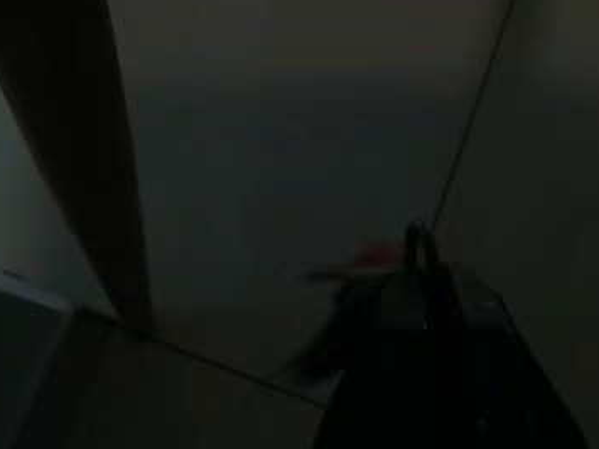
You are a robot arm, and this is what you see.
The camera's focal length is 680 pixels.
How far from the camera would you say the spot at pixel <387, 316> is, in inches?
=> 3.4
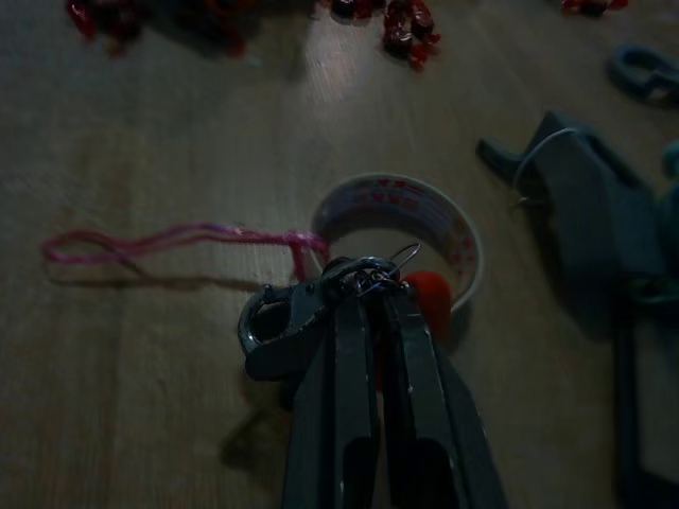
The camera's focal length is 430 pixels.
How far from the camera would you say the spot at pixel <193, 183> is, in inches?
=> 9.0
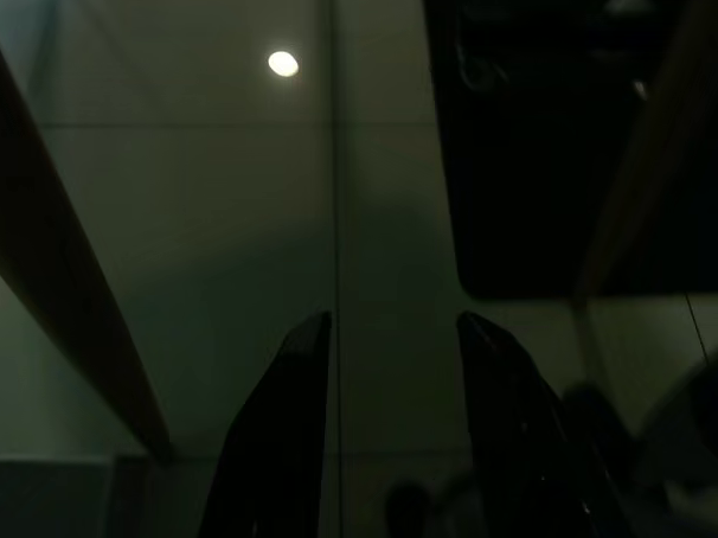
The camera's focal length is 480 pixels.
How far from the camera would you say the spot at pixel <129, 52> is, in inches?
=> 33.8
